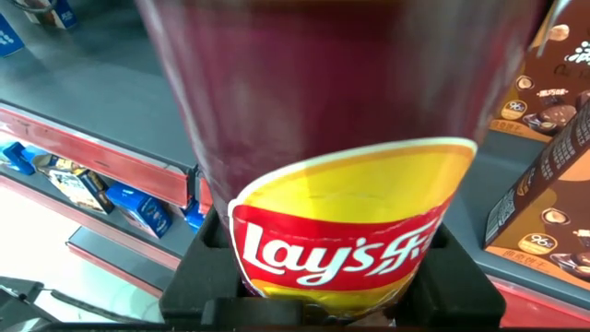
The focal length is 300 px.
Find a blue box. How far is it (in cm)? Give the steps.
Position in the image: (144, 212)
Edges: (106, 191), (169, 225)
Span in the image = √((169 - 106)² + (225 - 191)²) = 72 px
True span ≈ 15.3 cm
Depth = focal length × true span / span in the image = 300 × 15.3 / 72 = 63.8 cm
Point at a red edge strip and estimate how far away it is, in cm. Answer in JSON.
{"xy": [76, 250], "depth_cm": 115.8}
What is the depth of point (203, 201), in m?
0.319
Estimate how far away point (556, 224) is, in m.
0.185
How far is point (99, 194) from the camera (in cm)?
70.6
